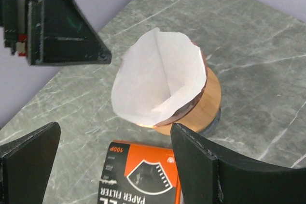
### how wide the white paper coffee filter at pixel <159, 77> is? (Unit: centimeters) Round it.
11 cm.

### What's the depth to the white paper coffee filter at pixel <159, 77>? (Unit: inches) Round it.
10 in.

